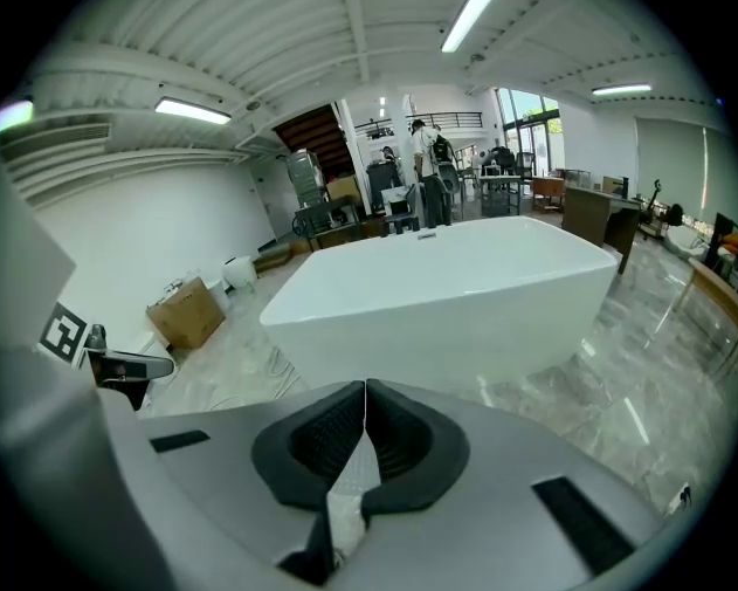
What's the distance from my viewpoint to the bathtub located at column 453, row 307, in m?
I'd estimate 0.452 m.

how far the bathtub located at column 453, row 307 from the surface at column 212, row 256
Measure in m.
Just about 3.687 m.

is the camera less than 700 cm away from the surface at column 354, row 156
yep

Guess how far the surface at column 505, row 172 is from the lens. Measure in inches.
Approximately 119.5 in.

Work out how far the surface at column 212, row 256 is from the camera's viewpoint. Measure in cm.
The surface at column 212, row 256 sits about 246.8 cm away.

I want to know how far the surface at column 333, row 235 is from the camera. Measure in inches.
About 127.2 in.

